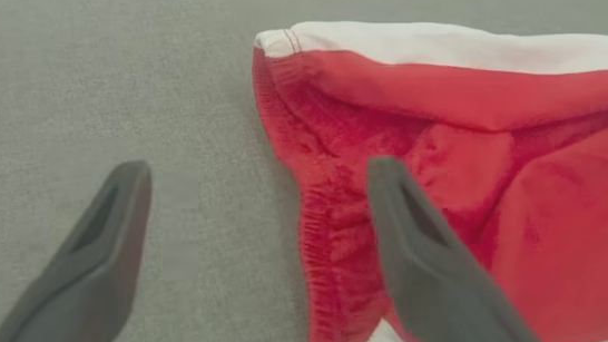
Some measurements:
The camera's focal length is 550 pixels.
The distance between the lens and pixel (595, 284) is 23.4 cm.
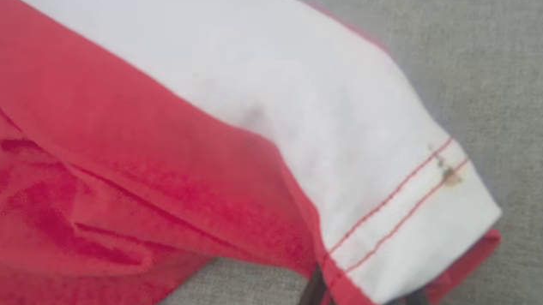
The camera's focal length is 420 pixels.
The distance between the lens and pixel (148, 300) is 12.4 cm.
